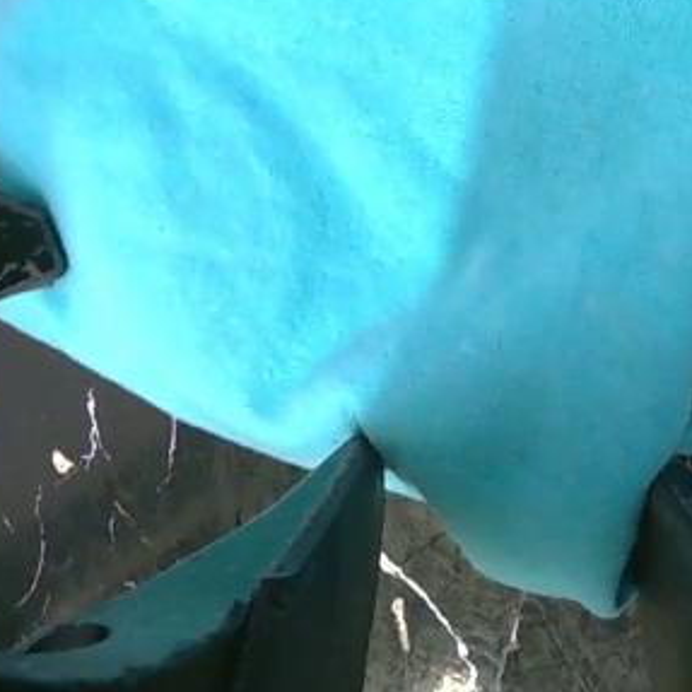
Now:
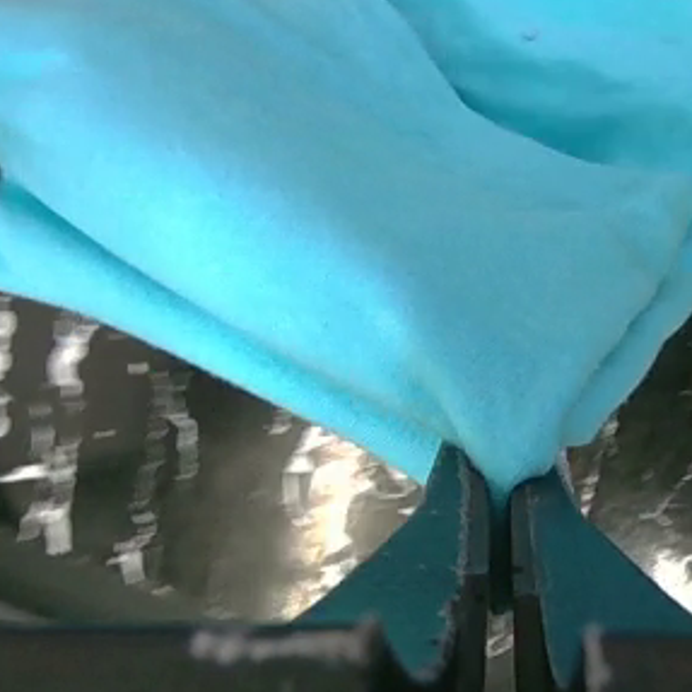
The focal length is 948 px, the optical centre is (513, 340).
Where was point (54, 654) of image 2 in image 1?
on the gripper
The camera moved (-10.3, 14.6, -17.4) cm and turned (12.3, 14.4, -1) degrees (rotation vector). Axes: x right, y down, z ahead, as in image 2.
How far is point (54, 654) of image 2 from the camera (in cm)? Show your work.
Match in image 1: it moves with the camera, so can't triangulate
Estimated depth ≈ 3.4 cm
